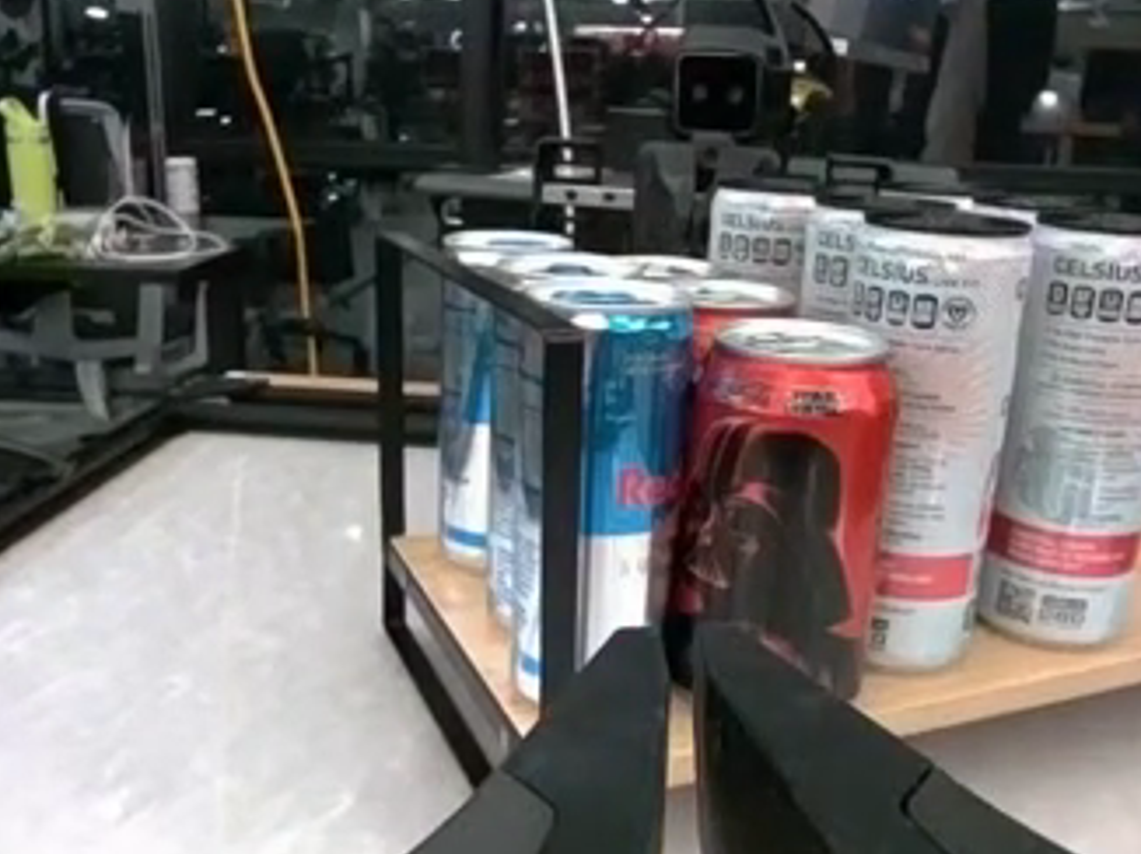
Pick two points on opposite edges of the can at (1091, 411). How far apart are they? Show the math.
Actual span ~ 15.5 cm
Edge pixels: (1055, 641), (1122, 220)
Apparent span = sqrt((1122 - 1055)**2 + (641 - 220)**2) = 426 px
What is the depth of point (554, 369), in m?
0.291
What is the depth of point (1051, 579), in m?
0.417
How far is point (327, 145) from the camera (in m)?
3.468
